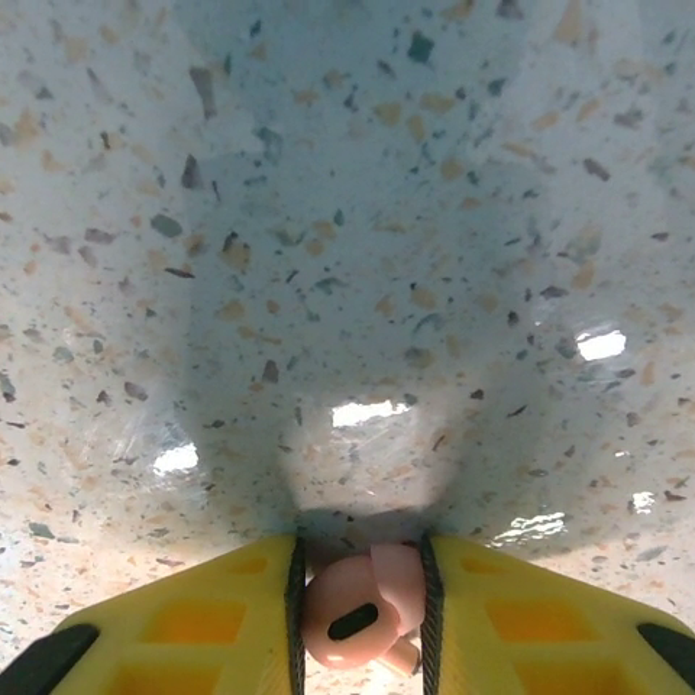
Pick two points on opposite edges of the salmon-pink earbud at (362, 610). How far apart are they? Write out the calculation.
True span: about 1.5 cm
Opposite edges: (358, 665), (367, 556)
Span in the image = sqrt((367 - 358)^2 + (665 - 556)^2) = 109 px
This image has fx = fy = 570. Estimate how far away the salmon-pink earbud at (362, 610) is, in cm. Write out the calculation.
Distance from the camera = focal length * true span / span in the image = 570 * 1.5 / 109 = 7.8 cm
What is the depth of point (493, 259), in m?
0.07
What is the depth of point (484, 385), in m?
0.07
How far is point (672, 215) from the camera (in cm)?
6.2
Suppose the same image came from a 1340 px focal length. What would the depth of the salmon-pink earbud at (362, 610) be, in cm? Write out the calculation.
Distance from the camera = focal length * true span / span in the image = 1340 * 1.5 / 109 = 18.4 cm
